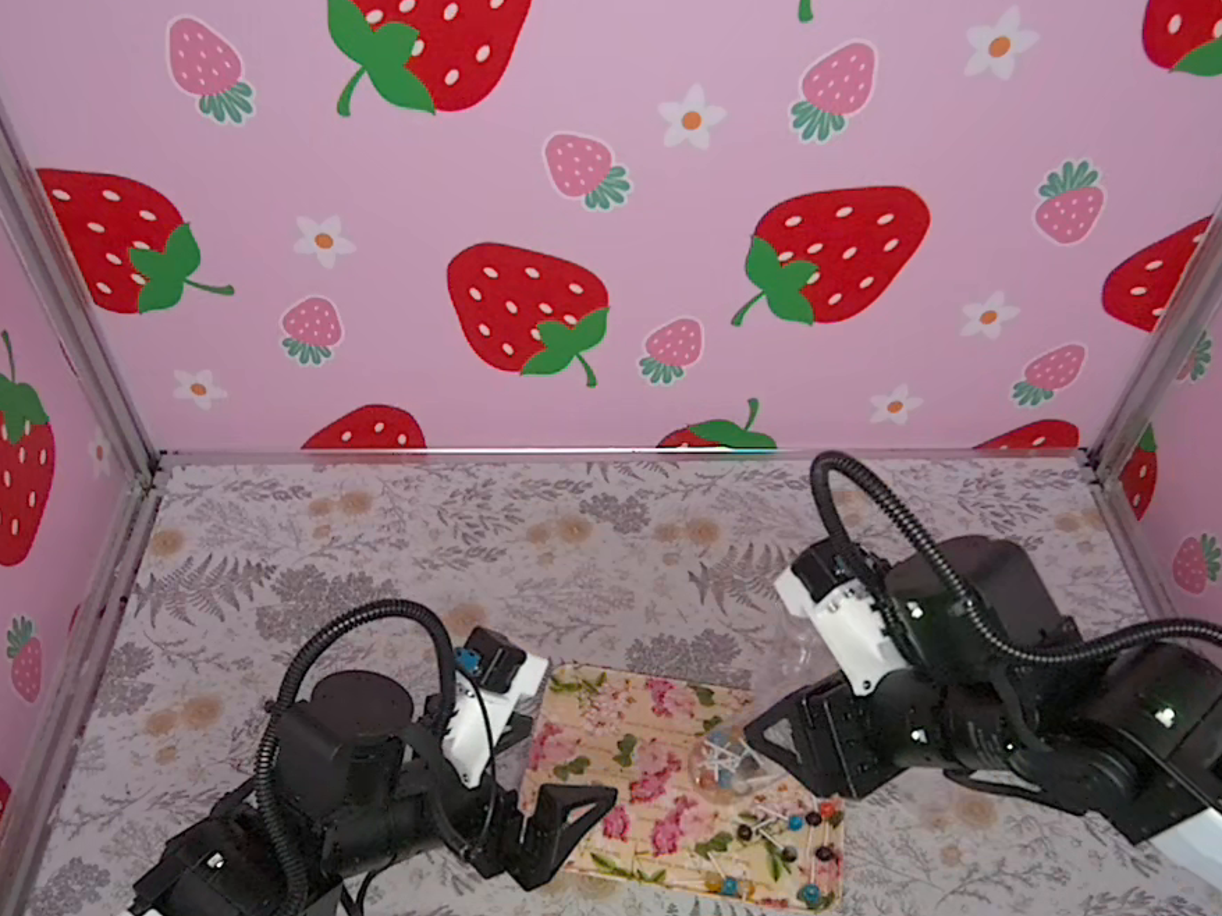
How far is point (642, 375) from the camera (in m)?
1.186
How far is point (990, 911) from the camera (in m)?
0.890
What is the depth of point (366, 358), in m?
1.177
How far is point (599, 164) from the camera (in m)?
0.994
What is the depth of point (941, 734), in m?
0.558
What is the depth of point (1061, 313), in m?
1.136
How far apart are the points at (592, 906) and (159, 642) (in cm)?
53.2
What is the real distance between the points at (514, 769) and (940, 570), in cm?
57.0
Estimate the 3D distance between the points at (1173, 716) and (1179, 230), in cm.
80.0
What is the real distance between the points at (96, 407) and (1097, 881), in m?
1.152
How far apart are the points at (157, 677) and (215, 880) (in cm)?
57.3
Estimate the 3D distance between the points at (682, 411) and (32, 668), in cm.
75.9
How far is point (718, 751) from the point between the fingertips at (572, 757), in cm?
11.4
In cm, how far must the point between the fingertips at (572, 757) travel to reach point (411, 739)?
18.9
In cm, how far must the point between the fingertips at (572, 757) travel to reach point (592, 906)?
24.4
